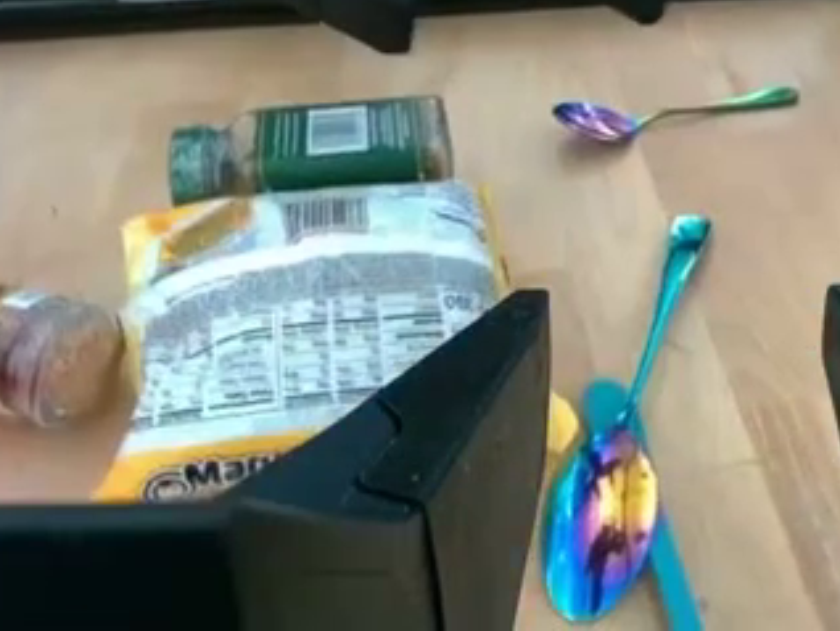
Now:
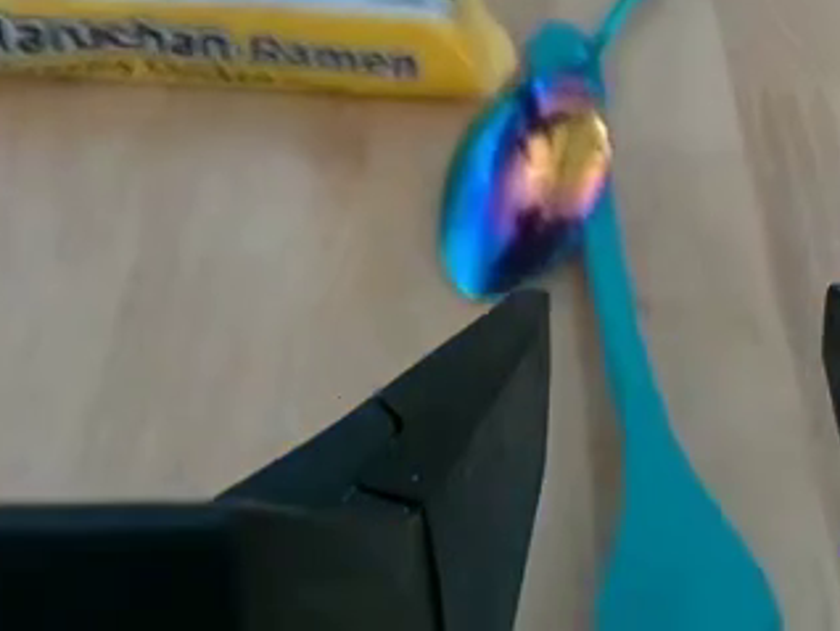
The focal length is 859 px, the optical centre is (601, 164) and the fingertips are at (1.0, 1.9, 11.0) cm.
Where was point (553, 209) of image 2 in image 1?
[624, 538]
